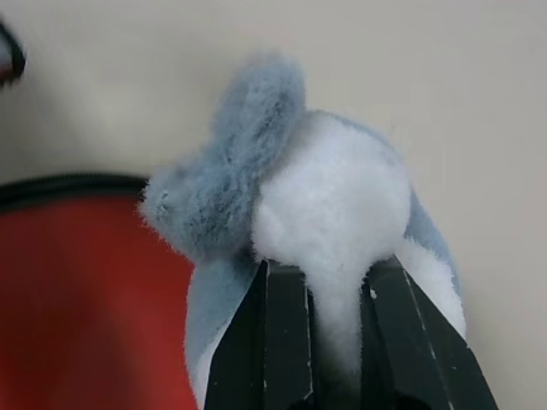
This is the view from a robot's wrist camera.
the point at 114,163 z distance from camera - 8.0 inches
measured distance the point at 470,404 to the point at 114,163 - 6.8 inches
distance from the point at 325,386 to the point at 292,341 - 0.6 inches
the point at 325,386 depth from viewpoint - 3.0 inches
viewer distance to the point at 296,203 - 3.2 inches
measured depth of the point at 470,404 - 2.4 inches
